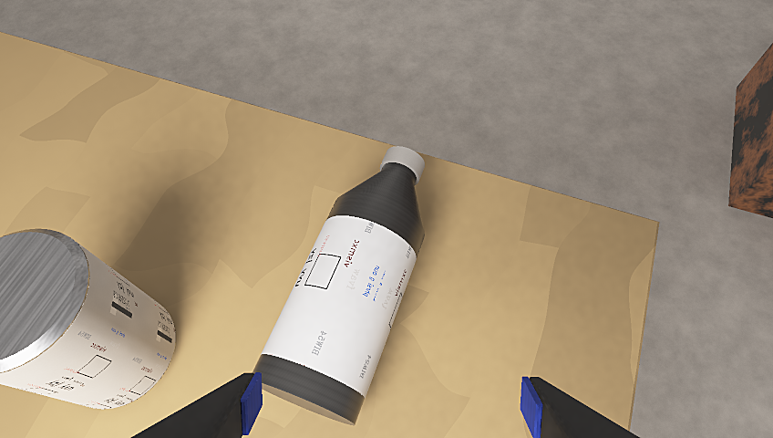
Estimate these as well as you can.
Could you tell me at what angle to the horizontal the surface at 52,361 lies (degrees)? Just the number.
90

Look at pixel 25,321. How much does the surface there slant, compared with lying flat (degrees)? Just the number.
0

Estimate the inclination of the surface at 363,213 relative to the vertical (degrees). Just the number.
84

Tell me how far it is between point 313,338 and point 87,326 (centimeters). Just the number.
10.9

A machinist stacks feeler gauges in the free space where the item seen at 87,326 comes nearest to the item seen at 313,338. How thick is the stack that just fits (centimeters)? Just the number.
6.7

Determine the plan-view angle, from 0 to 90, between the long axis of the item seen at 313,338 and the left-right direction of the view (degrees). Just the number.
70

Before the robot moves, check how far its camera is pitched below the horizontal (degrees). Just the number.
61

